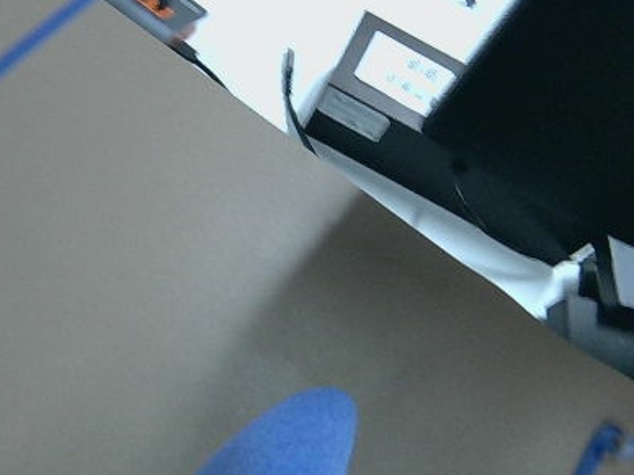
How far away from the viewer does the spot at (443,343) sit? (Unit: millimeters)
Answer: The depth is 442 mm.
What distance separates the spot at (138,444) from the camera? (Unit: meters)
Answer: Estimated at 0.37 m.
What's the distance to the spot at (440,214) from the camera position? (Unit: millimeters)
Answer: It's about 593 mm away.
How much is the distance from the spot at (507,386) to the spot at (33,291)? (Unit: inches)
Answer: It comes to 11 in.
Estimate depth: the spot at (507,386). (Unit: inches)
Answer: 17 in from the camera.
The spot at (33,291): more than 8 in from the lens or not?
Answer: Yes.
